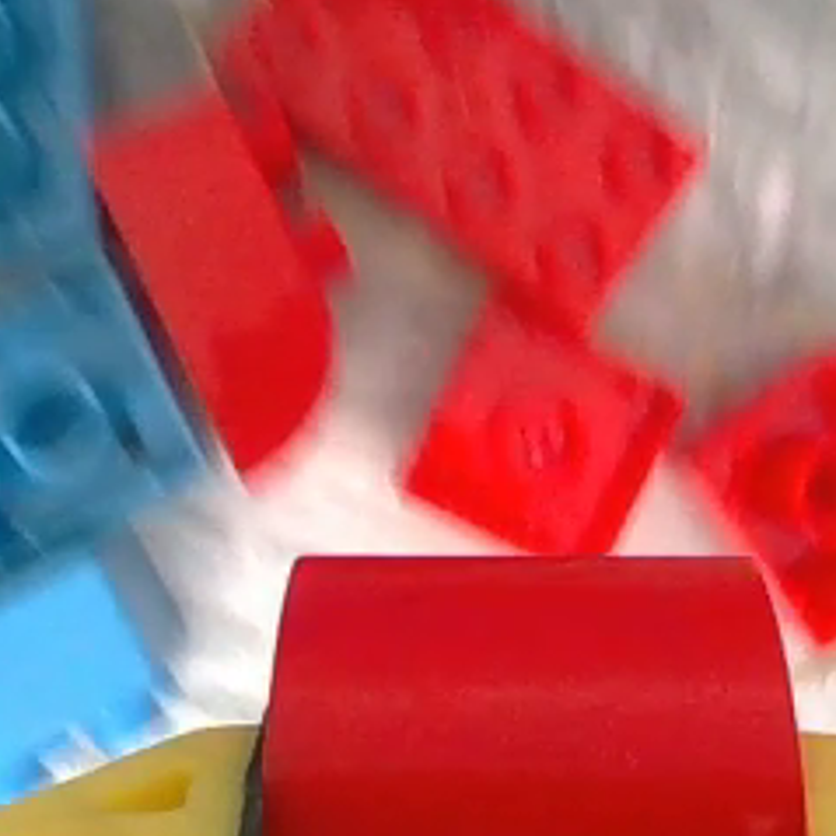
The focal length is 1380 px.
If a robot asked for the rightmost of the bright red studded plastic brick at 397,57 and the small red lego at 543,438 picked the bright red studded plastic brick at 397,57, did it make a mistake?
Yes

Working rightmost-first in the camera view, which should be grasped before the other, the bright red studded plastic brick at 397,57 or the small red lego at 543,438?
The small red lego

